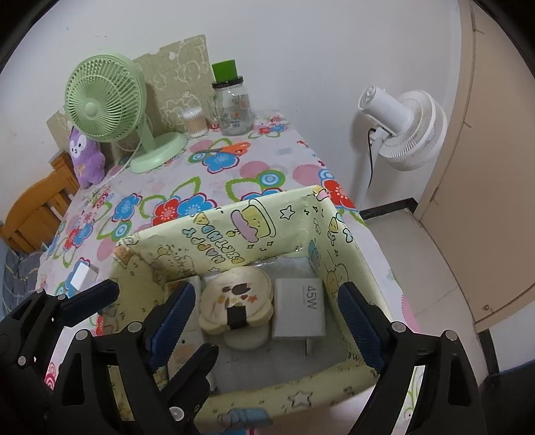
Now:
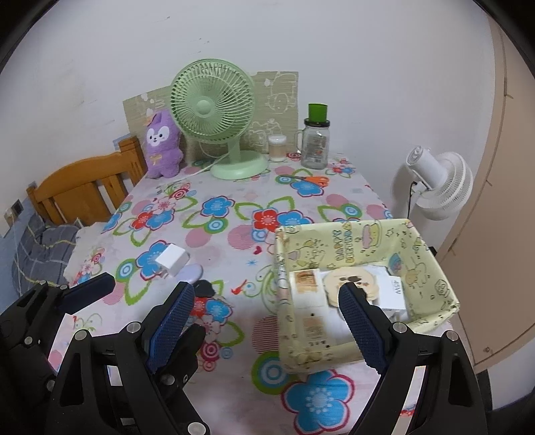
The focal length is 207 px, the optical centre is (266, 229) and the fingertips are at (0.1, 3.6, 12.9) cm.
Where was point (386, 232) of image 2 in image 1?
[279, 213]
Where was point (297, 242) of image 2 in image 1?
[149, 252]
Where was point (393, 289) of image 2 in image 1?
[305, 302]
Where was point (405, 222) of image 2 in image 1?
[314, 191]
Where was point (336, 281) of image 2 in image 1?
[216, 294]
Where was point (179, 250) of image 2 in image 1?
[85, 268]
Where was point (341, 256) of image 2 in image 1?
[220, 258]
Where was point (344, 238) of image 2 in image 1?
[207, 236]
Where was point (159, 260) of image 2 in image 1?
[72, 282]
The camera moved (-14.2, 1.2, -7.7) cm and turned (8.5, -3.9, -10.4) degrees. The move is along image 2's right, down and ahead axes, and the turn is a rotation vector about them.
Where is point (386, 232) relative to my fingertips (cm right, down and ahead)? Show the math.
In image 1: (279, 213)
Lens distortion: too large to triangulate
Depth by eye ≈ 24.9 cm
Right of the camera ≈ 16.6 cm
Down from the camera ≈ 0.4 cm
From the fingertips = (right, down, depth) - fingertips = (16.6, 0.4, 24.9) - (0.1, 3.6, 12.9) = (16.5, -3.2, 12.0) cm
Is that point where the fingertips would close? no
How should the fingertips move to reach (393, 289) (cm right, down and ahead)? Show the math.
In image 1: (305, 302)
Lens distortion: too large to triangulate
Depth by eye ≈ 23.2 cm
Right of the camera ≈ 17.3 cm
Down from the camera ≈ 8.2 cm
From the fingertips = (right, down, depth) - fingertips = (17.3, 8.2, 23.2) - (0.1, 3.6, 12.9) = (17.2, 4.6, 10.3) cm
Is that point where the fingertips would close? no
